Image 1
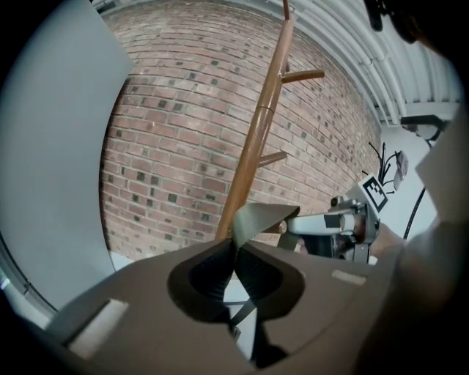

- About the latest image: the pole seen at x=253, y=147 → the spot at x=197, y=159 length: 36.2 centimeters
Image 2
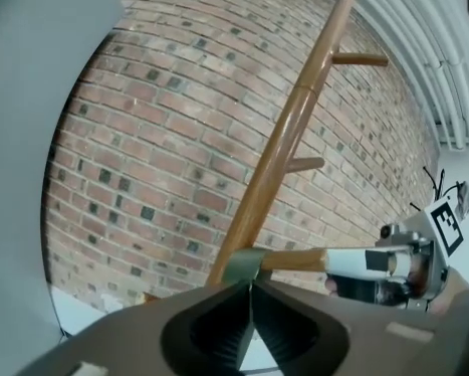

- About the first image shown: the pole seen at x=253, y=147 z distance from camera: 15.7 centimeters
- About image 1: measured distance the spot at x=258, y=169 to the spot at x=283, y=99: 40.8 centimeters
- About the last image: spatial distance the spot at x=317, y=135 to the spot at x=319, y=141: 2.5 centimeters
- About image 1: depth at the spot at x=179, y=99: 38.5 centimeters
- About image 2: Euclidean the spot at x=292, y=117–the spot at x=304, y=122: 1.5 centimeters
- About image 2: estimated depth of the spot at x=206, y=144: 46.2 centimeters
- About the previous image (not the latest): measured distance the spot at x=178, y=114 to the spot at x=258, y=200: 56.3 centimeters
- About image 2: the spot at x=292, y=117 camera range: 14.7 centimeters
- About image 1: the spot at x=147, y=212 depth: 46.6 centimeters
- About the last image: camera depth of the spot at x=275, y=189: 15.0 centimeters
